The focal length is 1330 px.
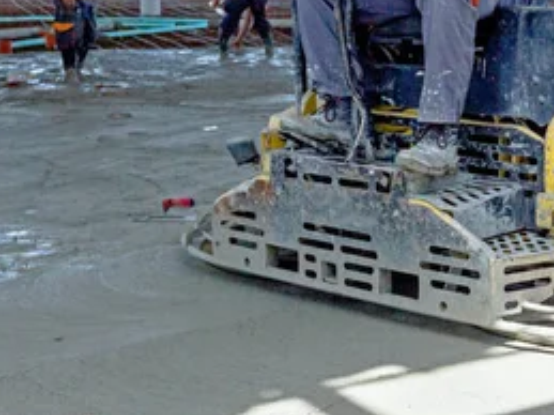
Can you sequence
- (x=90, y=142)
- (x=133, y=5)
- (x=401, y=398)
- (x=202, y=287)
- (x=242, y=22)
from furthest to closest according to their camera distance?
(x=133, y=5)
(x=242, y=22)
(x=90, y=142)
(x=202, y=287)
(x=401, y=398)

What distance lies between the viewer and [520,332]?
3.92m

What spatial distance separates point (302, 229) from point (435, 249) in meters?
0.57

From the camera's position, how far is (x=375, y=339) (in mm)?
4097

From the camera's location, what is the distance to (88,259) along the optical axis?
205 inches

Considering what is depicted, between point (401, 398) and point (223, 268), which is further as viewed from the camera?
point (223, 268)

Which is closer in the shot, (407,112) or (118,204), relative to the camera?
(407,112)

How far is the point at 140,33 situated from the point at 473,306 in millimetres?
12601

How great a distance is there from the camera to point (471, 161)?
4.64 metres

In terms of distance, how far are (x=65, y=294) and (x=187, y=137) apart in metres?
3.82

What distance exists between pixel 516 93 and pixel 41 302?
177cm

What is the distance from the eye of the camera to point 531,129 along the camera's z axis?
4596mm

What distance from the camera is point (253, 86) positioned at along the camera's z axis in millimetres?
11547

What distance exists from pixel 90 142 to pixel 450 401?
5147mm

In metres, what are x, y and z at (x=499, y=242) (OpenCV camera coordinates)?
(0.70, 0.11, 4.18)

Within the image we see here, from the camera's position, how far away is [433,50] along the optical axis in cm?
436

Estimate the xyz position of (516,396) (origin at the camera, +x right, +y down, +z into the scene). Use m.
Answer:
(0.64, 0.51, 3.53)

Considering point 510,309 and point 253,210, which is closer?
point 510,309

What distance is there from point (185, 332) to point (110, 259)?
104 centimetres

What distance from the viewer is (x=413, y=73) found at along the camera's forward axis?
4.79m

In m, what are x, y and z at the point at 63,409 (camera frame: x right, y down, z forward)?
(-0.56, 0.53, 3.56)

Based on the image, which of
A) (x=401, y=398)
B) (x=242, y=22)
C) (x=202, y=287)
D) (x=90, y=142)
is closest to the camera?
(x=401, y=398)

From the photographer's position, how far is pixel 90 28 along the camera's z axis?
11913mm
